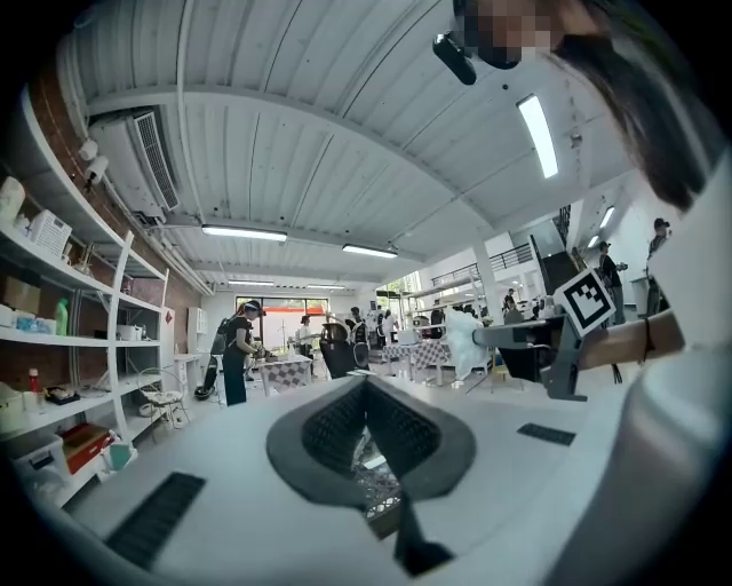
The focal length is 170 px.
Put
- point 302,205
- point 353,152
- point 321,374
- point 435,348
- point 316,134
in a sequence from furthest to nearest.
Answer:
point 321,374 > point 435,348 > point 302,205 > point 353,152 > point 316,134

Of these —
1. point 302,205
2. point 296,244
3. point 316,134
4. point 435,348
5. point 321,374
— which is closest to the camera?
point 316,134

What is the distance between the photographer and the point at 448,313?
0.224 m

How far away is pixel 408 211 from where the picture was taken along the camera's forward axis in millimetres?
2598

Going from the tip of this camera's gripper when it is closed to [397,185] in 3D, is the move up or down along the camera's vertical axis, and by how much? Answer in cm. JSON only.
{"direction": "up", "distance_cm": 146.8}

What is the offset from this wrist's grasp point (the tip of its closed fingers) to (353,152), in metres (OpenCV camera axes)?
(-0.118, -1.549, 1.446)

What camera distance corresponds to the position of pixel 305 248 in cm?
341.6

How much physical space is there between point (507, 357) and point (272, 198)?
2.683m

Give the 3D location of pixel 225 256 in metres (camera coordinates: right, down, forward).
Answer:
(-3.040, -0.766, 3.157)

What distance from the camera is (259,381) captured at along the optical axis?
3346mm

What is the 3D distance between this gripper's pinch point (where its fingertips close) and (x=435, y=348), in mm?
2899

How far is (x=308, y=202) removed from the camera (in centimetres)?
220.1

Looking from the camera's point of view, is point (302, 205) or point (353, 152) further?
point (302, 205)

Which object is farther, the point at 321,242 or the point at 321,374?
the point at 321,374

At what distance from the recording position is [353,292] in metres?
4.934

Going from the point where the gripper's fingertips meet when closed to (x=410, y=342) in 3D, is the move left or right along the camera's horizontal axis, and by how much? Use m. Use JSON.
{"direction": "right", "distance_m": 0.732}

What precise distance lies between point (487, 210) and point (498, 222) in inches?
22.56

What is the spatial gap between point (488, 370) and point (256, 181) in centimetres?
468.2

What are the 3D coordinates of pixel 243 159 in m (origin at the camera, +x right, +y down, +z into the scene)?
(-1.295, -1.414, 1.341)

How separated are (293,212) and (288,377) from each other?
7.391 feet

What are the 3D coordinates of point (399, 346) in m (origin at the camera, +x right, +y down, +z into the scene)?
(0.576, 0.887, 2.697)

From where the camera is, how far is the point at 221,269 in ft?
11.080

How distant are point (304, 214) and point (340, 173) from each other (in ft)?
3.007

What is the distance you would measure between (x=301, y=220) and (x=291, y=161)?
3.526ft

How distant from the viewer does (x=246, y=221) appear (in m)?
2.299

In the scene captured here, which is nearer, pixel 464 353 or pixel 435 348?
pixel 464 353

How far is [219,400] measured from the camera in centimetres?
206.1
